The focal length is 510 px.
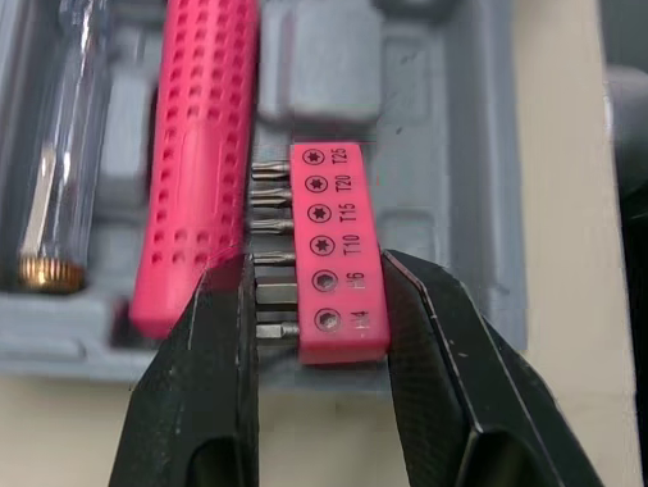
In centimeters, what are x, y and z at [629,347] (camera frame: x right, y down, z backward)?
(7.4, 2.5, -12.5)

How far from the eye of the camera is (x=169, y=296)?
0.305 feet

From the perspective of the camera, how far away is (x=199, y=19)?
105mm

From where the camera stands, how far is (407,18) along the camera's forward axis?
125 mm

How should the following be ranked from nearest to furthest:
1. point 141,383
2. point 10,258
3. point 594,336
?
point 141,383
point 10,258
point 594,336

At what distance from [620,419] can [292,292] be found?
0.087 metres

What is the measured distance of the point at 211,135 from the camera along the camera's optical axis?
101mm

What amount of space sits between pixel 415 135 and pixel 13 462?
0.114 m

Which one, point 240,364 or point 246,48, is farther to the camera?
point 246,48

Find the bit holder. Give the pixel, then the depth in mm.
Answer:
[333,221], 98 mm

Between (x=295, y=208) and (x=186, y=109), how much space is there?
0.030 meters

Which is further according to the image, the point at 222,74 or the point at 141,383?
the point at 222,74

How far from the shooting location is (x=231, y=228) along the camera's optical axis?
0.101m

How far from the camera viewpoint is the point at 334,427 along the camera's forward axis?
10.8cm

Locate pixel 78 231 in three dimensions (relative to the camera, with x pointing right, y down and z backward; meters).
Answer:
(-0.052, -0.003, -0.103)

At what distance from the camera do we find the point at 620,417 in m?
0.121

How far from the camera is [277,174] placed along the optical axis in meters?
0.108

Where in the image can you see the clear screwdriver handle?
(58, 132)

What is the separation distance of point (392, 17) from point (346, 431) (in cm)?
9.8
